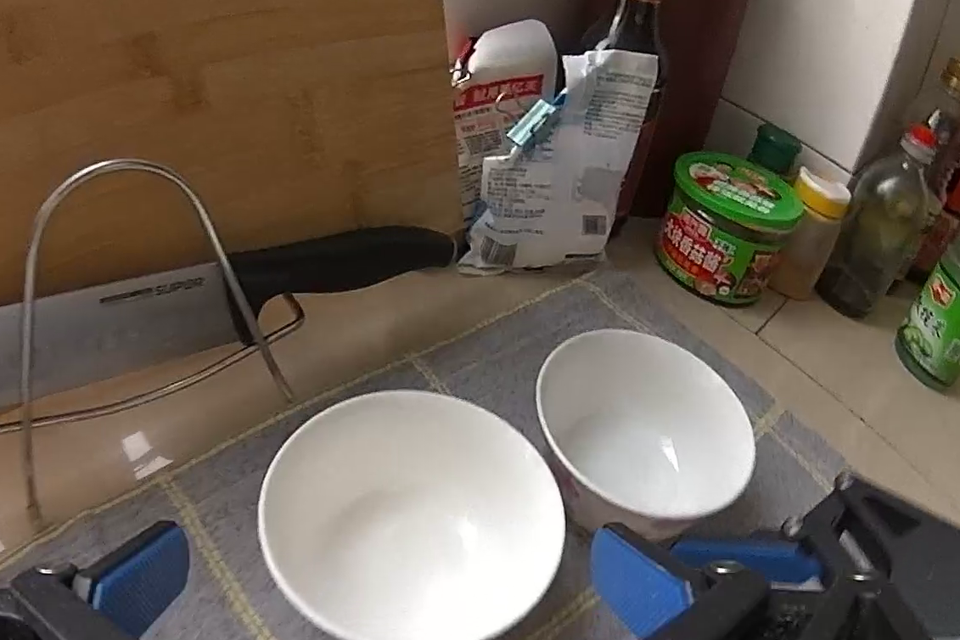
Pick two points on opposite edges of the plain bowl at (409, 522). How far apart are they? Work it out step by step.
True size: about 10.9 cm
Edges: (258, 524), (564, 524)
Size in the image = 564 - 258 = 306 px
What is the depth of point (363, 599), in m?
0.243
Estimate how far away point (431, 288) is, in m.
0.398
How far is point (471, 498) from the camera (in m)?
0.265
